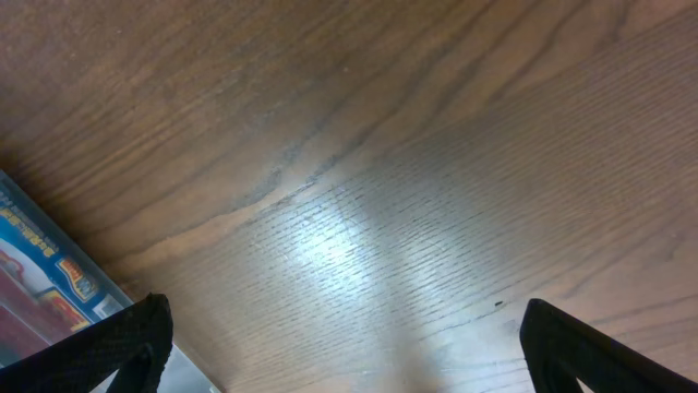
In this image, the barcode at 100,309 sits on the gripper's left.
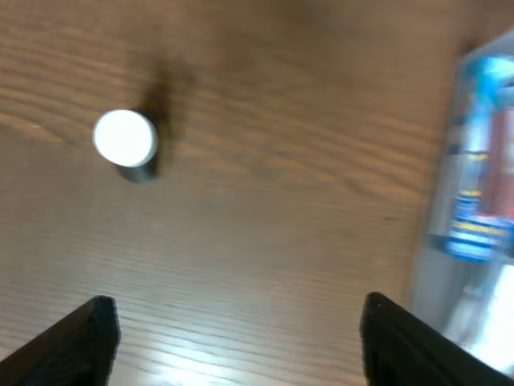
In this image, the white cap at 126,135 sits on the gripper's left.
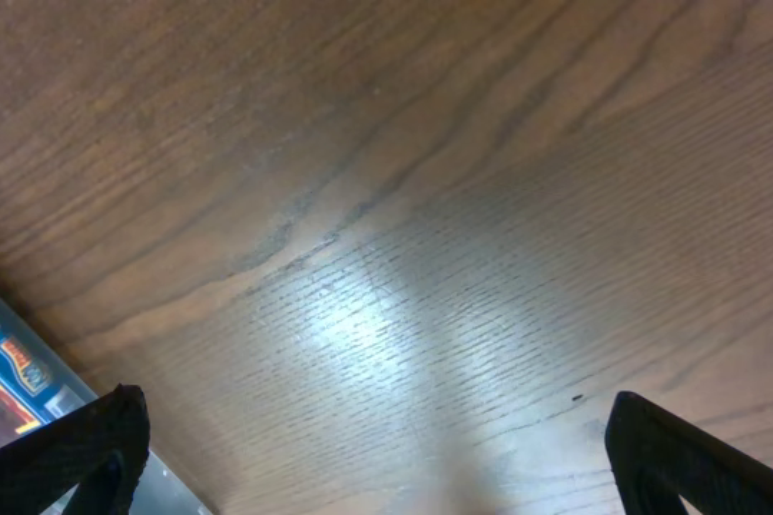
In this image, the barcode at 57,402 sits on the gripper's left.
